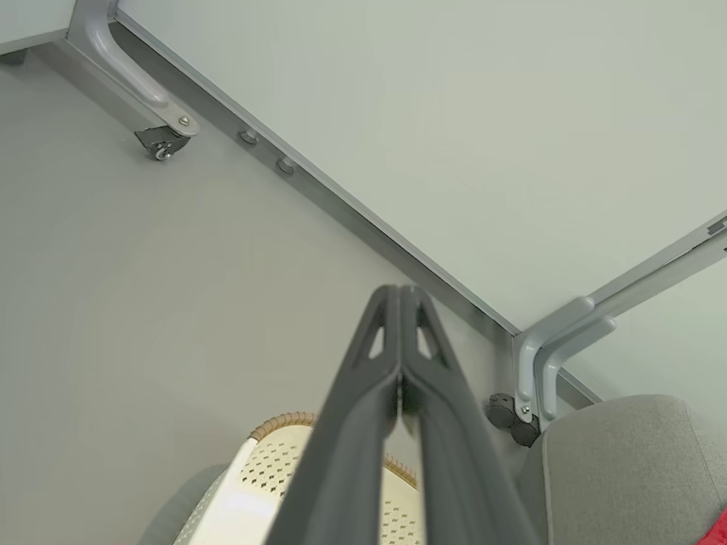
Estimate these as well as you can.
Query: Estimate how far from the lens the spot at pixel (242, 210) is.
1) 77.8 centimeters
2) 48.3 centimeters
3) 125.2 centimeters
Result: 1)
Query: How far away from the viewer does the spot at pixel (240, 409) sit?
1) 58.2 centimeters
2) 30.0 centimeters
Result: 1)
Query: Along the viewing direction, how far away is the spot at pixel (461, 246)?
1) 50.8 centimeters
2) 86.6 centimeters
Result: 2)
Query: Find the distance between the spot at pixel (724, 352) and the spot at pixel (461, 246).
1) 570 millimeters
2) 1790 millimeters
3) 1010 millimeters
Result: 1)
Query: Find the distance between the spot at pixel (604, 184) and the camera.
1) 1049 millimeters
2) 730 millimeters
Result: 2)
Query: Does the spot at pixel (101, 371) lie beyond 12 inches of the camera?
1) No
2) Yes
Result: 2)
